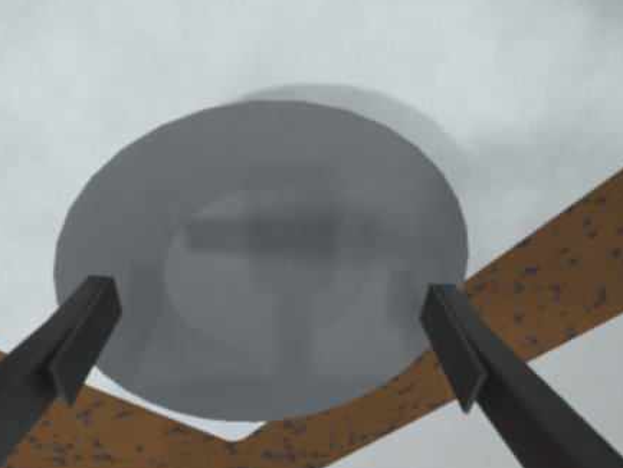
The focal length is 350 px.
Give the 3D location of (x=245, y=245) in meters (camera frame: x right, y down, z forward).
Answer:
(-0.027, 0.004, 0.134)

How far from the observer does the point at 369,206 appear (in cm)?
13.0

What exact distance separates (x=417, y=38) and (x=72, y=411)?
0.750 feet

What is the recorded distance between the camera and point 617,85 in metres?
0.131

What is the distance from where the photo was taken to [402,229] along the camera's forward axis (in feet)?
0.441

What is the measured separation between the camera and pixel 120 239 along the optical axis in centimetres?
11.3

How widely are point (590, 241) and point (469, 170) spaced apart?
0.079 meters

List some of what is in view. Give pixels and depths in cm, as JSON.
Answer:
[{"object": "plate", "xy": [264, 258], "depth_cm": 13.9}]

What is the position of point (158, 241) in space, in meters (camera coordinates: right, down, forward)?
(-0.057, 0.002, 0.123)

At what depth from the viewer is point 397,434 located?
2079 mm

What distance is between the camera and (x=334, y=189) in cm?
12.4

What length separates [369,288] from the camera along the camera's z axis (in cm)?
15.7

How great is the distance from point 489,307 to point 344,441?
12.7 cm

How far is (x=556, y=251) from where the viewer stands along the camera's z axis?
172mm
